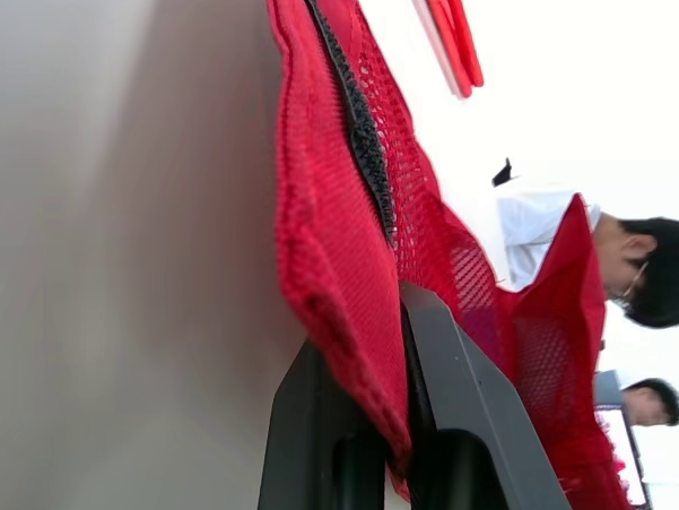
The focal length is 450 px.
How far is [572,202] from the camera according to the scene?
0.18 m

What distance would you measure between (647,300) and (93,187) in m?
1.08

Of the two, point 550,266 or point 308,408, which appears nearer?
point 308,408

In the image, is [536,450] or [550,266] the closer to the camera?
[536,450]

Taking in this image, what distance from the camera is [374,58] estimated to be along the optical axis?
0.542ft

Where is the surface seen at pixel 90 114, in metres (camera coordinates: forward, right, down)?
(0.081, -0.046, -0.026)

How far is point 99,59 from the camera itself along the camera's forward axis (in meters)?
0.09

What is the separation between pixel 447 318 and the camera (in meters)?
0.07

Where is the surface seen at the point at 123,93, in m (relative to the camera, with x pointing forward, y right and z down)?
(0.088, -0.043, -0.032)

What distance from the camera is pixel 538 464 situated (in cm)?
5.6

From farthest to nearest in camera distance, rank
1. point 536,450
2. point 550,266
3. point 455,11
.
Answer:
point 455,11 → point 550,266 → point 536,450

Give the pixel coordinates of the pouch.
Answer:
(332, 240)

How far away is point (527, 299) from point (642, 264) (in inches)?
34.41

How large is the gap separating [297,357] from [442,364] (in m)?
0.02

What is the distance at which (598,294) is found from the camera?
7.34 inches

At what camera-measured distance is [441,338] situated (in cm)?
6.8

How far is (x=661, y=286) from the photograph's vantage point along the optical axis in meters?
0.90

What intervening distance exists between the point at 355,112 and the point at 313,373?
4.8 centimetres
